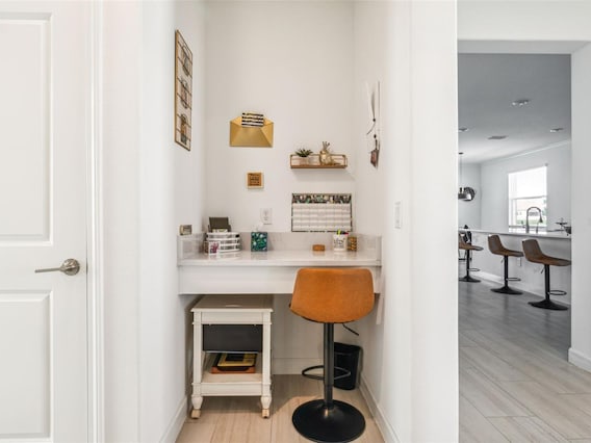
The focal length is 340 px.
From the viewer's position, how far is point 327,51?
2.61 metres

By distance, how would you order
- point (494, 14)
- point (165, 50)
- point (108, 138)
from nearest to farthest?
point (108, 138), point (165, 50), point (494, 14)

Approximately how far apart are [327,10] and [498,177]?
7.85m

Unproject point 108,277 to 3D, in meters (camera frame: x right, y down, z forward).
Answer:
(-0.76, 0.23, 1.39)

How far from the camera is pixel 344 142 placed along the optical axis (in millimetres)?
2603

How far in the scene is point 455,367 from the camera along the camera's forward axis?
145cm

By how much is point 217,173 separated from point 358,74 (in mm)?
1247

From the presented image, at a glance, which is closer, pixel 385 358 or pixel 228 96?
pixel 385 358

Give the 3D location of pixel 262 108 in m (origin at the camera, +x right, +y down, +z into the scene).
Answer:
(-0.25, -0.85, 2.58)

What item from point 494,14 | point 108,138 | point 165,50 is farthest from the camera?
point 494,14

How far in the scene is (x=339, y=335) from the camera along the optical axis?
2519 millimetres

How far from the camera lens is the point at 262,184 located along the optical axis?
2558mm

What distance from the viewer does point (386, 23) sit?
1.81 metres

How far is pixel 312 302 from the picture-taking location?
1.75m

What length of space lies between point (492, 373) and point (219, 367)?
196 centimetres

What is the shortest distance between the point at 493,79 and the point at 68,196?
14.2ft

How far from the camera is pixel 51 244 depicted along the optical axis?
1.37m

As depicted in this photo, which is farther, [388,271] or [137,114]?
[388,271]

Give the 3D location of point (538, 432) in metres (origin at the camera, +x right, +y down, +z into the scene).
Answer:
(1.27, 1.10, 1.80)

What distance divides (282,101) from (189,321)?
170cm

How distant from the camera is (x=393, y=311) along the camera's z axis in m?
1.70

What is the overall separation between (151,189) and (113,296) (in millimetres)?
482

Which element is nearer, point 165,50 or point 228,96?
point 165,50
